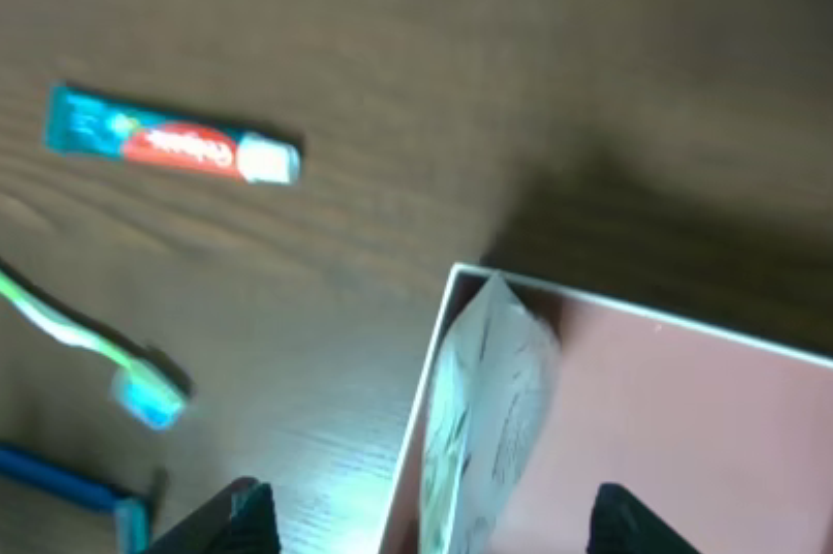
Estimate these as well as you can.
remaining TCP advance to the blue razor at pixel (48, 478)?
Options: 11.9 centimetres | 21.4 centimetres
21.4 centimetres
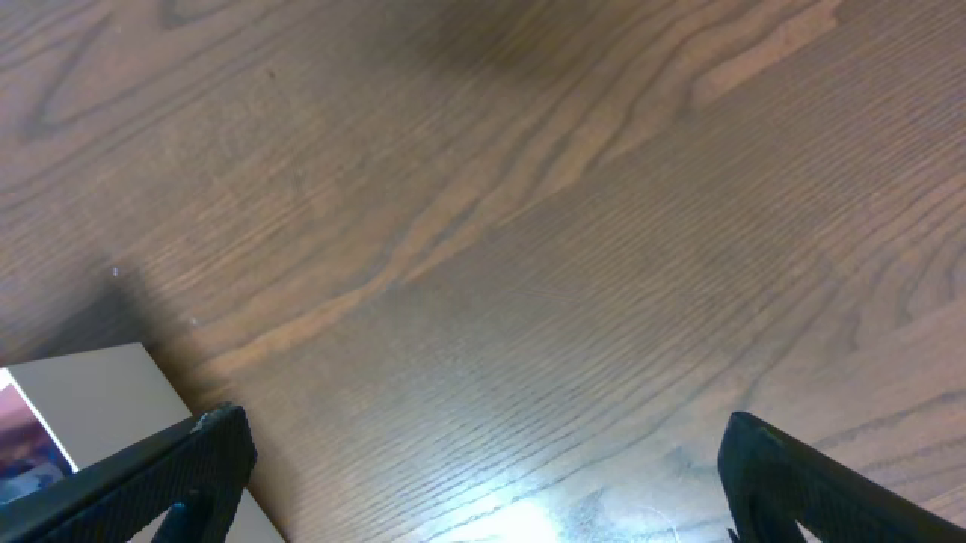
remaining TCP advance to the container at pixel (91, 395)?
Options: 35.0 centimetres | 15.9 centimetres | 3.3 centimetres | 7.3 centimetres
15.9 centimetres
